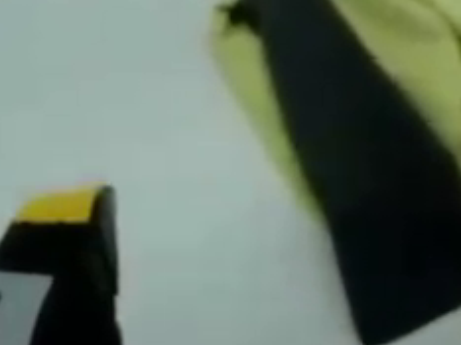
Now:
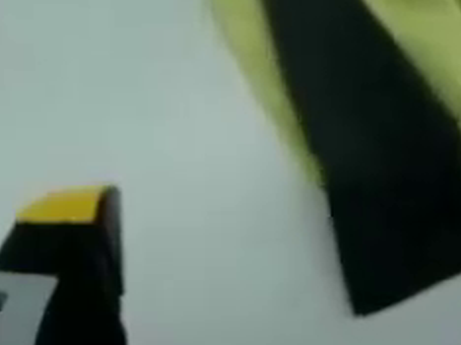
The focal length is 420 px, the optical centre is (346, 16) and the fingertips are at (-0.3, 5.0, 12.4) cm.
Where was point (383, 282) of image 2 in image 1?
[388, 314]
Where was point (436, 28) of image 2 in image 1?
[433, 65]
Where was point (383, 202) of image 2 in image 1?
[386, 238]
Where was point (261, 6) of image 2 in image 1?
[261, 55]
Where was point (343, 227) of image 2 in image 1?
[348, 267]
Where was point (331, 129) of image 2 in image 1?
[332, 175]
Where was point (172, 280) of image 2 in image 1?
[173, 308]
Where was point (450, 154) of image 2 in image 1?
[451, 192]
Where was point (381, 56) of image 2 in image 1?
[378, 96]
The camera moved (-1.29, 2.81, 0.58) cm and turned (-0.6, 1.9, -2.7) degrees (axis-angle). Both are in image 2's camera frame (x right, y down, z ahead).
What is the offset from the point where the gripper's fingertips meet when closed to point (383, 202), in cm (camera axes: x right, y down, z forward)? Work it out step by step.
Match in image 1: (386, 238)
Lens distortion: too large to triangulate
Estimated depth ≈ 21.0 cm
Right of the camera ≈ 2.0 cm
Down from the camera ≈ 10.0 cm
Offset = (right, down, depth) - fingertips = (2.0, 10.0, 21.0) - (-0.3, 5.0, 12.4) = (2.3, 5.0, 8.6) cm
Would the fingertips close on that exact spot? no
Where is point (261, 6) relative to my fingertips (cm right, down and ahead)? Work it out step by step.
Match in image 1: (261, 55)
Lens distortion: small
Corrected for the turn = (261, 55) rotated by (0.6, -1.9, 2.7) degrees = (245, 46)
Parallax in y = 46 - 6 = 40 px
Pixels from centre = 46 - 16 = 30 px
Depth = (focal length · move down - pixels from centre · move ahead) / parallax = (420 · 2.81 - 30 · 0.58) / 40 = (1180.2 - 17.4) / 40 = 1162.8 / 40 = 29.1 cm
Right of the camera = (x - centre x) · depth / focal length = (261 - 346) · 29.1 / 420 = -5.9 cm
Down from the camera = (y - centre y) · depth / focal length = (6 - 16) · 29.1 / 420 = -0.7 cm
Offset = (right, down, depth) - fingertips = (-5.9, -0.7, 29.1) - (-0.3, 5.0, 12.4) = (-5.6, -5.7, 16.7) cm
Would the fingertips close on that exact spot? no
